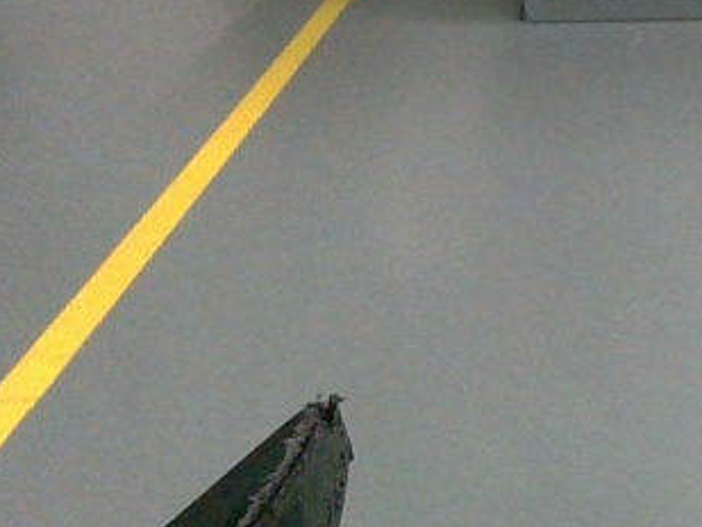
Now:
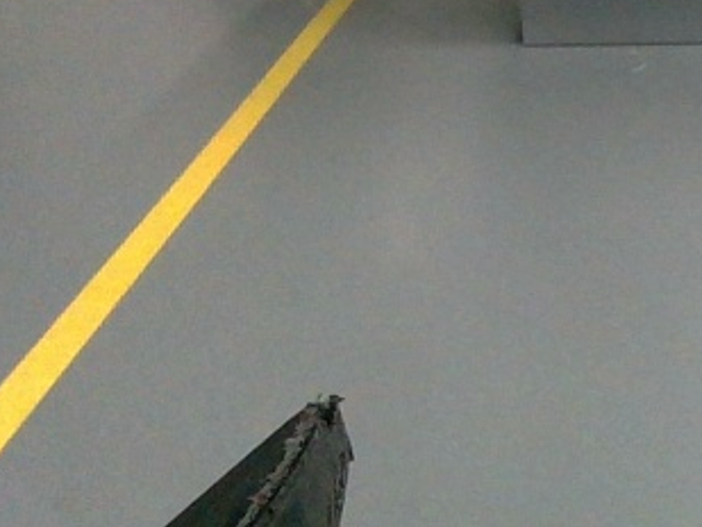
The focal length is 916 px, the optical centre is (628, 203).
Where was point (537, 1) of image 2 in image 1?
out of view
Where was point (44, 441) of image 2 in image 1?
[108, 357]
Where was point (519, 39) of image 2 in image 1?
[522, 18]
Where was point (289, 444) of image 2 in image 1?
on the gripper
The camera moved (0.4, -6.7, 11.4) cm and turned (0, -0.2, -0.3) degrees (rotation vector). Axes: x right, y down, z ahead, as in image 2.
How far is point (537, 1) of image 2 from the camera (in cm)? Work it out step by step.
Match in image 1: out of view, so can't triangulate
Depth by eye ≈ 172.1 cm
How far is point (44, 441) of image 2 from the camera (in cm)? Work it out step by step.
Match in image 1: (108, 357)
Lens distortion: too large to triangulate
Depth by eye ≈ 89.3 cm
